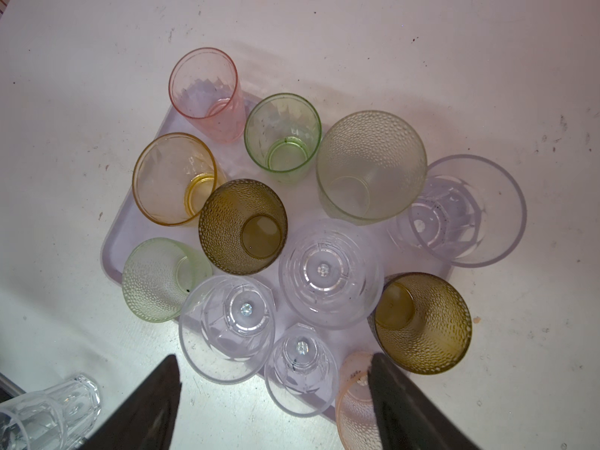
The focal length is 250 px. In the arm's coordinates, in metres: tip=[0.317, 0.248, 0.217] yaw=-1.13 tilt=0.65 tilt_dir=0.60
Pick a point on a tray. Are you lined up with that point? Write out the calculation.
Tray: at (131, 228)
Where the gripper would land, going straight down: (296, 303)
Offset right in the picture ≈ -0.217 m
Offset up in the picture ≈ 0.086 m
Picture right, in the arm's axes = (cos(yaw), sin(yaw)) = (cos(-1.13), sin(-1.13)) = (0.427, -0.904)
Picture up, in the arm's axes = (-sin(yaw), cos(yaw)) = (0.904, 0.427)
Move = offset right × picture right + offset up × picture up = -0.217 × (0.427, -0.904) + 0.086 × (0.904, 0.427) = (-0.015, 0.233) m
New position = tip + move = (0.317, 0.248) + (-0.015, 0.233) = (0.302, 0.481) m
Distance to move = √((-0.015)² + 0.233²) = 0.233 m
Lined up (within 0.02 m)? 0.233 ≥ 0.02, so no
